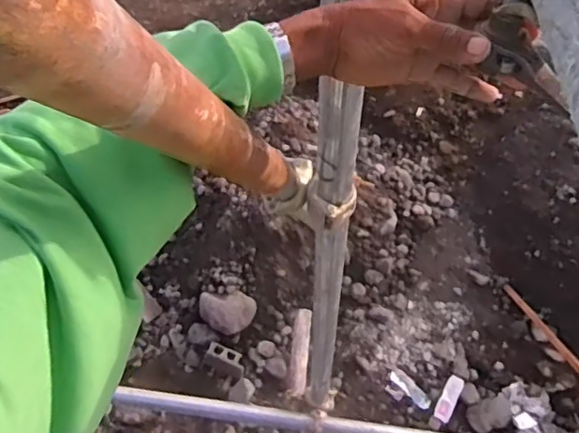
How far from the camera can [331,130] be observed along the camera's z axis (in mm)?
670

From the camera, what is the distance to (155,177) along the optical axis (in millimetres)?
416

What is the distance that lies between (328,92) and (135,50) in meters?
0.419

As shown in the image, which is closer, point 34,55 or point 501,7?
point 34,55

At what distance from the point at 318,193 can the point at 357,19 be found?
0.360 metres

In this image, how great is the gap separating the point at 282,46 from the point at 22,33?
0.296 metres

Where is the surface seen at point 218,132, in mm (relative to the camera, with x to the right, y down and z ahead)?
(-43, -52, 359)

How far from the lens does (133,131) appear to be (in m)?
0.269

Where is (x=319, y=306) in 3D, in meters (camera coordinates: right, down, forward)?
(0.059, 0.172, 1.128)

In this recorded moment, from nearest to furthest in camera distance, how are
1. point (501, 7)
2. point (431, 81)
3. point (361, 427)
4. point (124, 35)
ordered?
point (124, 35), point (501, 7), point (431, 81), point (361, 427)

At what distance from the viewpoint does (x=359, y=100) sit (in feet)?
2.038

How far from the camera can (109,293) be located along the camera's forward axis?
39.3cm

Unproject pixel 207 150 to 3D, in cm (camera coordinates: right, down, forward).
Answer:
(-5.0, -4.1, 36.1)

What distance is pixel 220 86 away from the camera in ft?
1.362

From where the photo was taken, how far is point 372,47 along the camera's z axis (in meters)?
0.448

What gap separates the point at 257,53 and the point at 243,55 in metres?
0.011

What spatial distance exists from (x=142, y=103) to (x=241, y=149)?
18.0 centimetres

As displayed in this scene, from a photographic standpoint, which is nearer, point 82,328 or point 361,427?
point 82,328

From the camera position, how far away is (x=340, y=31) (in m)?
0.445

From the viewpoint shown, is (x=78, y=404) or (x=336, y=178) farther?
(x=336, y=178)

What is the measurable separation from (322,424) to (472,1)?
1.524 metres

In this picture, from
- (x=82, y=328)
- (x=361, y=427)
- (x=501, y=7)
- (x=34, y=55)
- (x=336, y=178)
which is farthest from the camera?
(x=361, y=427)

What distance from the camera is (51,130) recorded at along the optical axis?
0.370 metres
